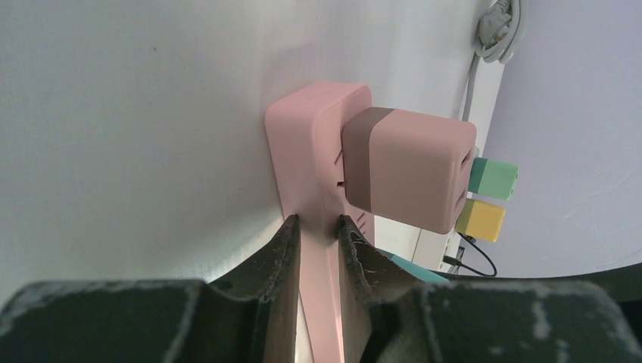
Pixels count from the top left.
- How far does the surface at (318, 119) lie from the point of view of this shot?
1) 11.6 cm
2) 22.0 cm
- 1) 11.6 cm
- the depth at the surface at (431, 65)?
1) 12.6 cm
2) 26.8 cm
- 2) 26.8 cm
- How far away does the surface at (32, 131) sit from the point where this was shot?
1) 2.4 cm
2) 7.2 cm
3) 4.2 cm
- 2) 7.2 cm
